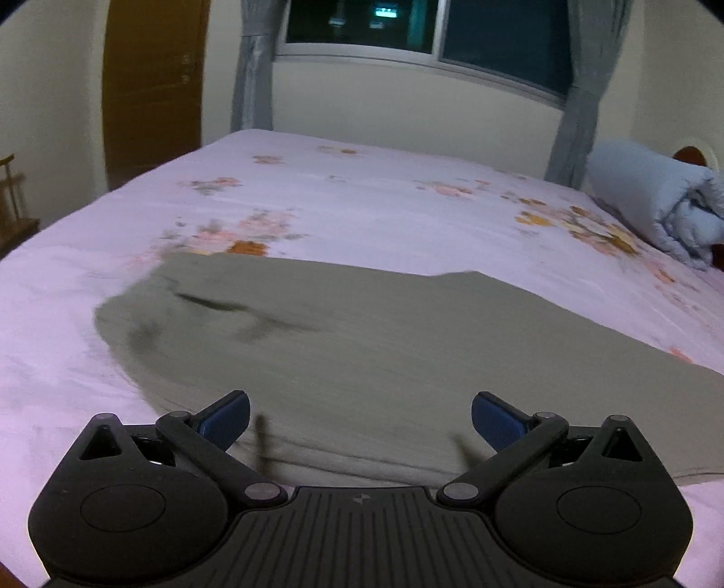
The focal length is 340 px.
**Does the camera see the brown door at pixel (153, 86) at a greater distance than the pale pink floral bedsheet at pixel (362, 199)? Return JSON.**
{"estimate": true}

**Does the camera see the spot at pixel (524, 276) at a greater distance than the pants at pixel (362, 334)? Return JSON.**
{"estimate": true}

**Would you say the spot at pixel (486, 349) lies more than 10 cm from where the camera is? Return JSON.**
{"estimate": true}

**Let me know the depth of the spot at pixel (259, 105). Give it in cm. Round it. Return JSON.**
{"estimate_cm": 135}

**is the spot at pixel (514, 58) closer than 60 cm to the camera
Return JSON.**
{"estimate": false}

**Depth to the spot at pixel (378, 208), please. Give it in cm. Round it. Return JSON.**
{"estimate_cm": 55}

